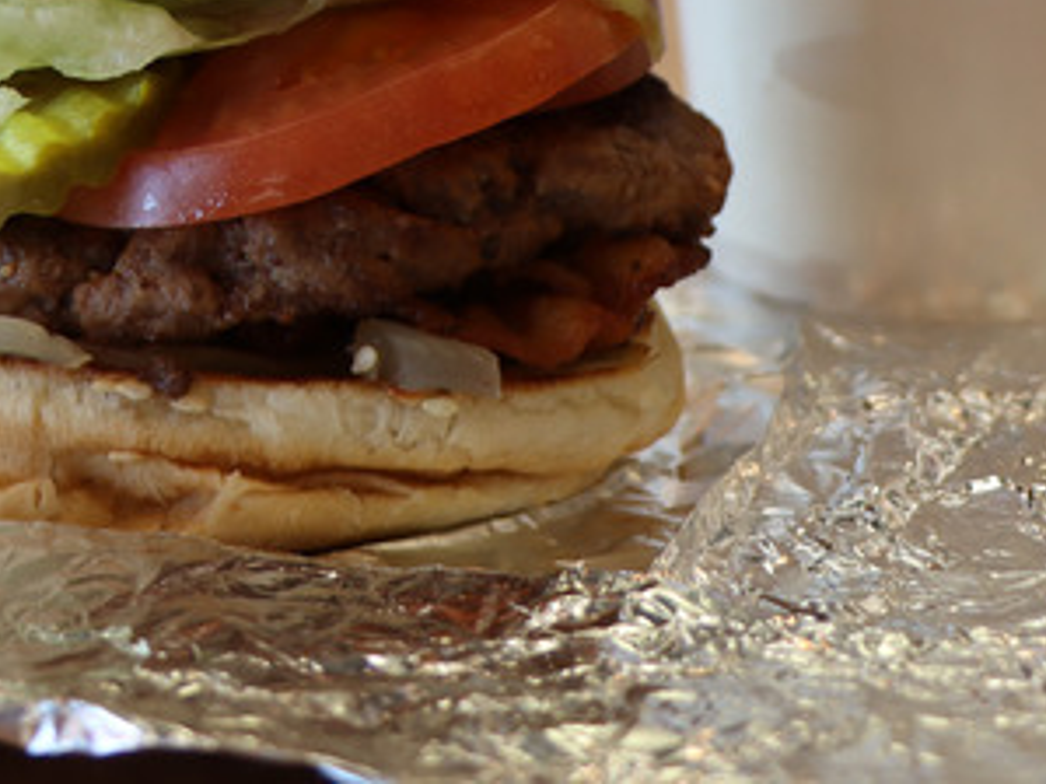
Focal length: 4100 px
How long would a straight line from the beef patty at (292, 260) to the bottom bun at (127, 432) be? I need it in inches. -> 1 inch or so.
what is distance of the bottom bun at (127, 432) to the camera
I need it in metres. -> That's 0.44 metres.
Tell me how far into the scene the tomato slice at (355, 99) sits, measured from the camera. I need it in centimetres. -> The camera is 44 centimetres from the tomato slice at (355, 99).
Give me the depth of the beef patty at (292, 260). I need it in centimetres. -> It's about 44 centimetres away.
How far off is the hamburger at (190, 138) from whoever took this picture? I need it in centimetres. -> I'd estimate 44 centimetres.
